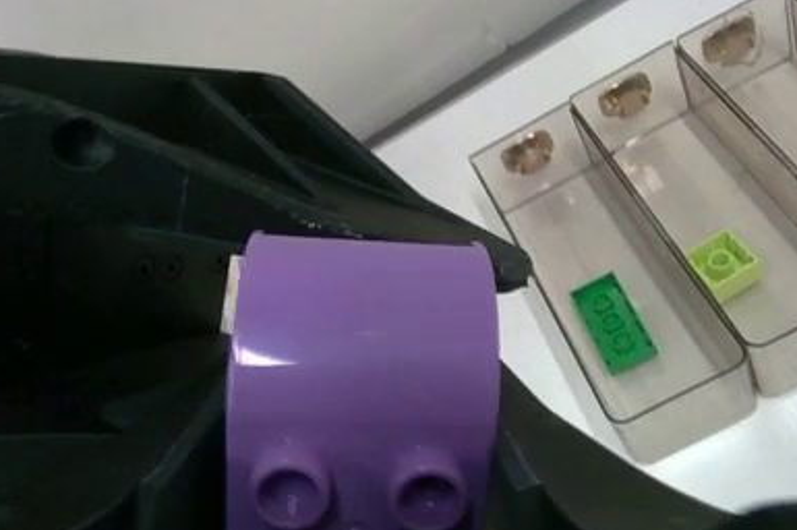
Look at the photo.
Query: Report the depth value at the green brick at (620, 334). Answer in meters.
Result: 0.497m from the camera.
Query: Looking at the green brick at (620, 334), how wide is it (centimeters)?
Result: About 3.0cm.
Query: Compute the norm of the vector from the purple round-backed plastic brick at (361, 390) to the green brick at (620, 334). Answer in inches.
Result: My estimate is 16.8in.
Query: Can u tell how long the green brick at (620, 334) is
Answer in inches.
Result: Somewhere around 2.5in.
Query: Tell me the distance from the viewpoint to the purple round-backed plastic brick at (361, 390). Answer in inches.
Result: It's about 3.8in away.
